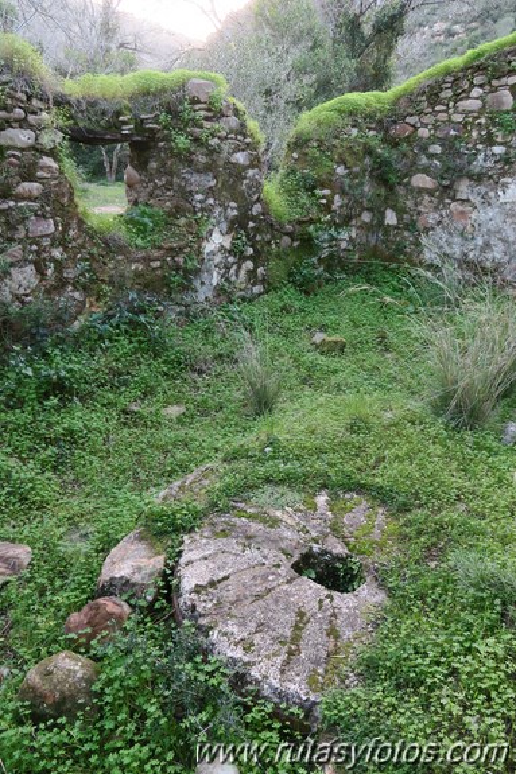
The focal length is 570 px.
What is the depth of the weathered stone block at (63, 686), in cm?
209.2
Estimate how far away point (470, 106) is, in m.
6.793
